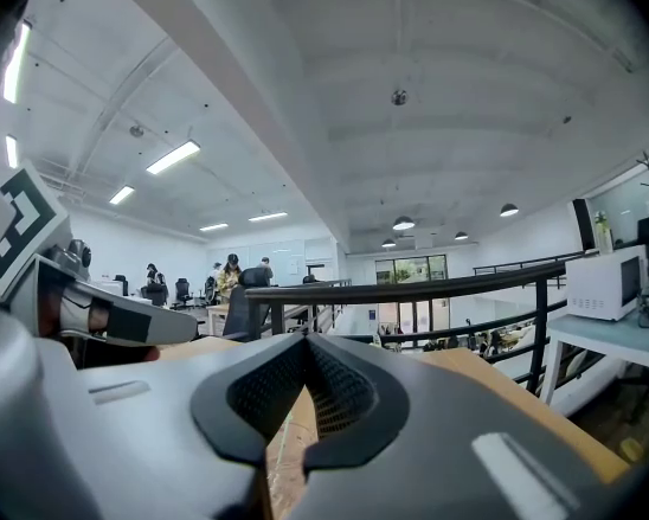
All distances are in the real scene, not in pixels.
Q: Please give distance of the point at (191, 133) from the point at (159, 217).
A: Roughly 4.07 meters
Q: Check whether the camera can see a black railing. Write 1 for yes and 0 for no.
A: 1
